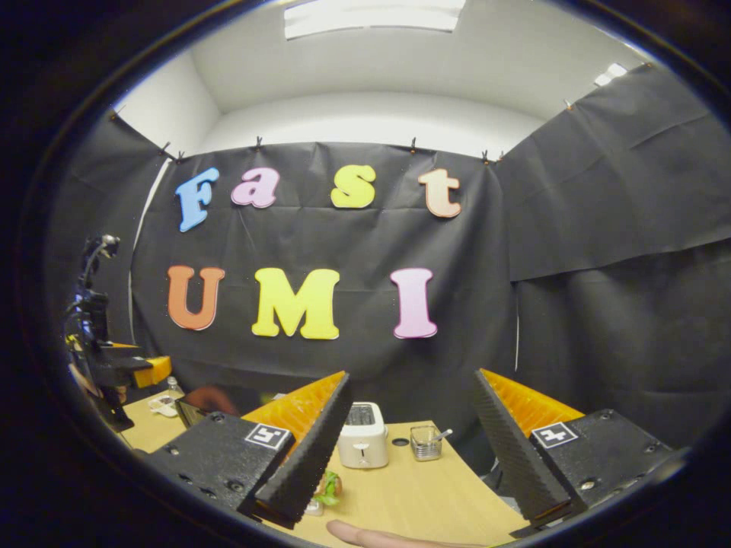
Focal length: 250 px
> Say the depth of the toaster at (x=363, y=435). (Unit: centimeters)
47.8
> Please tell me whether the surface at (x=348, y=224) or the surface at (x=358, y=117) is farther from the camera.
surface at (x=358, y=117)
> Compared to the surface at (x=468, y=374), how much farther from the lens is the surface at (x=369, y=173) in centimeters?
15.9
